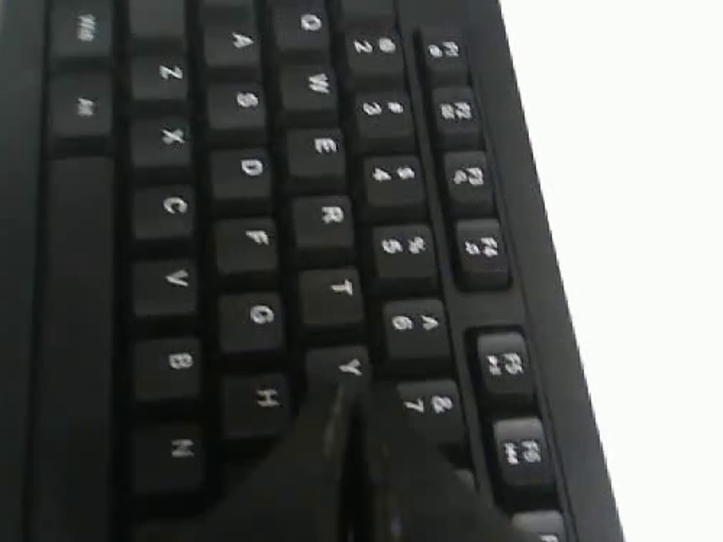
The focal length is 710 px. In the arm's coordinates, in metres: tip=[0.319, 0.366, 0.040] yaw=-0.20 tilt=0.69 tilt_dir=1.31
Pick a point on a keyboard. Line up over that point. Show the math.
Keyboard: at (255, 187)
Where the gripper would land: (338, 481)
Offset right in the image ≈ -0.021 m
Offset up in the image ≈ 0.068 m
Image right, in the arm's axes = (cos(yaw), sin(yaw)) = (cos(-0.20), sin(-0.20)) = (0.980, -0.199)
Image up, in the arm's axes = (-sin(yaw), cos(yaw)) = (0.199, 0.980)
Move = offset right · image right + offset up · image up = -0.021 · (0.980, -0.199) + 0.068 · (0.199, 0.980) = (-0.007, 0.071) m
Goal = tip + move = (0.319, 0.366) + (-0.007, 0.071) = (0.312, 0.437) m
Length of the move = √((-0.007)² + 0.071²) = 0.071 m
Lined up before the move (within 0.02 m)? 0.071 ≥ 0.02, so no
